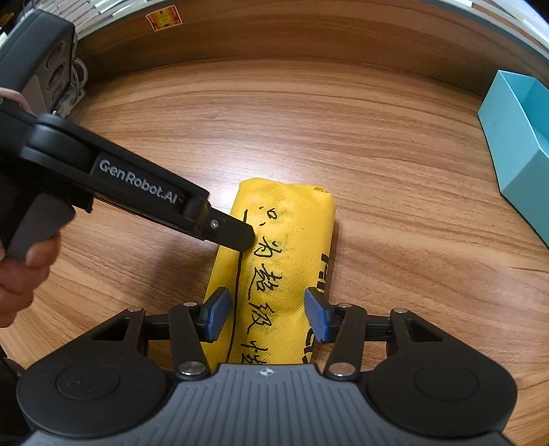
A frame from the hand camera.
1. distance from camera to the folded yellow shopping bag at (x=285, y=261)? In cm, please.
17.2 cm
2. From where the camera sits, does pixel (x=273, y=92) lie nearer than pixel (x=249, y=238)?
No
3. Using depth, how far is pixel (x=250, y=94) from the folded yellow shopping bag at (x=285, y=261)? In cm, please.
25.5 cm
